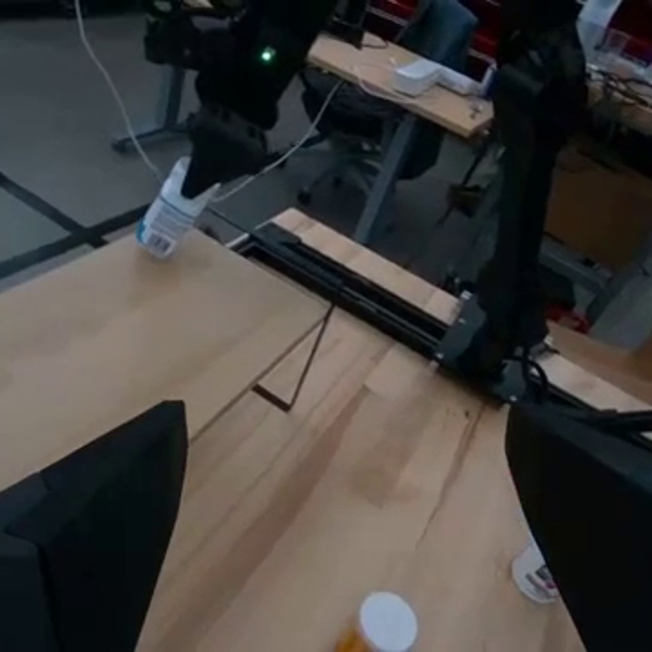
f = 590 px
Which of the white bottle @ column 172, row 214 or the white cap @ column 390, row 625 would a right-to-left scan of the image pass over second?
the white bottle
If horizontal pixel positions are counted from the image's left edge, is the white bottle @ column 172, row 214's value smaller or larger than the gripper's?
smaller
